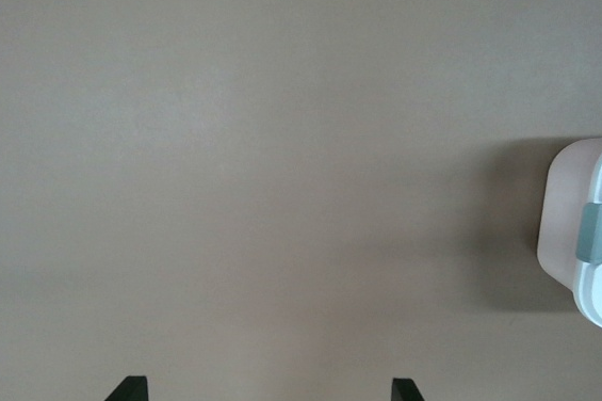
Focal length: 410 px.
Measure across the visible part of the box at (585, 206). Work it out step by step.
Physical span ≈ 21.6 cm
Edges: (585, 140), (585, 316)
Span in pixels = 316 - 140 = 176 px
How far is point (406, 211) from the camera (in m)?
0.594
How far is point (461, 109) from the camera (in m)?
0.558
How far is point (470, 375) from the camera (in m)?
0.657
